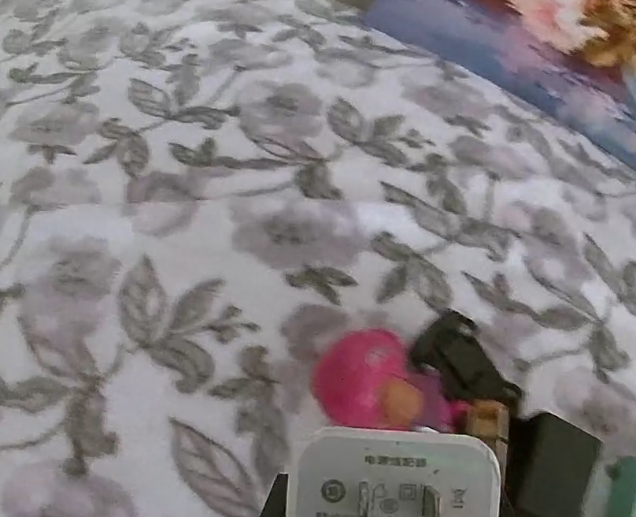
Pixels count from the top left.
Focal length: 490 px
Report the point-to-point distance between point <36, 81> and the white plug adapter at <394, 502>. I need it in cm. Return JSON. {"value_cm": 41.3}
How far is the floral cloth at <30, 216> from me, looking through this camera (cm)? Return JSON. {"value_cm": 26.1}
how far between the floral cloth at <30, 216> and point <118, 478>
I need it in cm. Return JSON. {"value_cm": 16.9}
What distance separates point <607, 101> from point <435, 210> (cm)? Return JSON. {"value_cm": 21.7}
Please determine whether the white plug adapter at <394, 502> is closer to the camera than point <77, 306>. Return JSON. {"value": true}
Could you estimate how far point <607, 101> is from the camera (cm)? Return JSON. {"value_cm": 35.5}
